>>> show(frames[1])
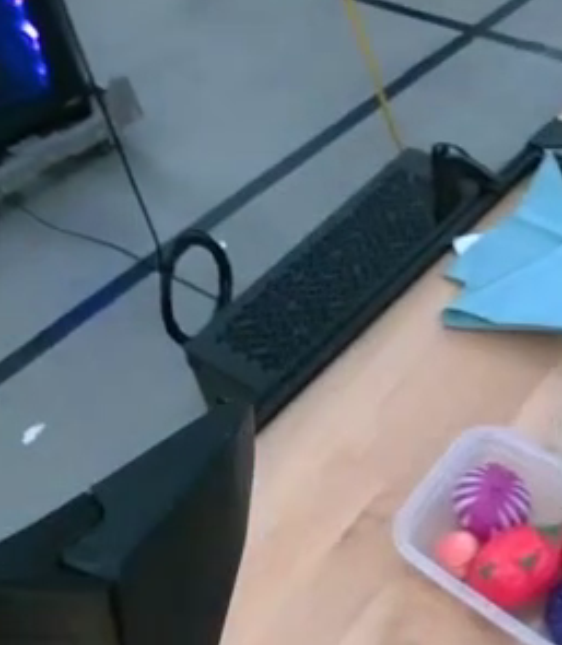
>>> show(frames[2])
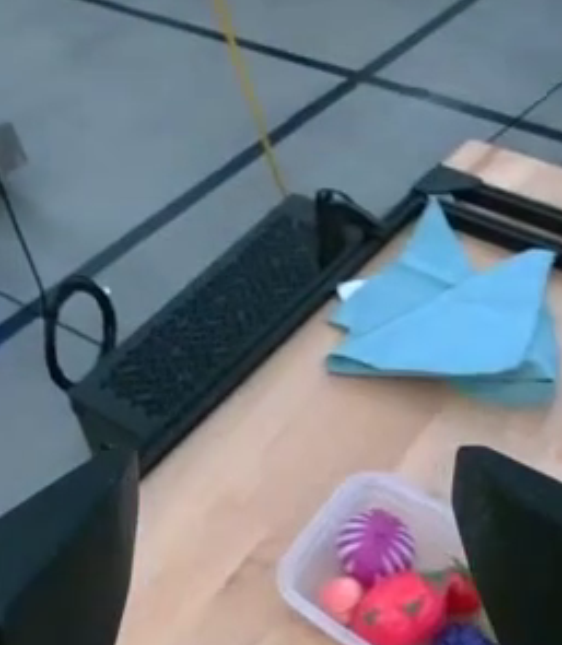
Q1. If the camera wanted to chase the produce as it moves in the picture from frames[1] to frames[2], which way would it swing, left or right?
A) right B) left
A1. B)

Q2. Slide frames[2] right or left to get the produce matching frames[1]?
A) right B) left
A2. A)

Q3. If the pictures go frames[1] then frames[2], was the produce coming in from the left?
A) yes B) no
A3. B)

